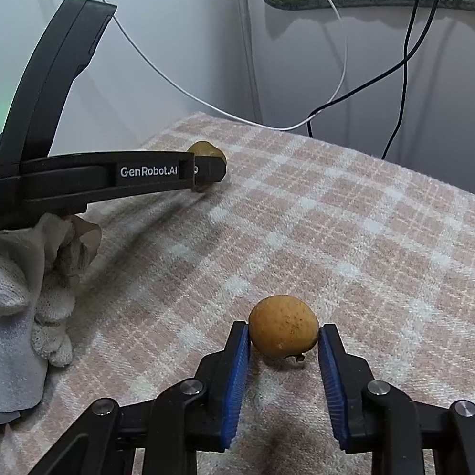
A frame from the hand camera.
Operator: In the real world, how wide is the tan speckled fruit @ x=282, y=325? No need to be exact.
Robot: Roughly 29 millimeters
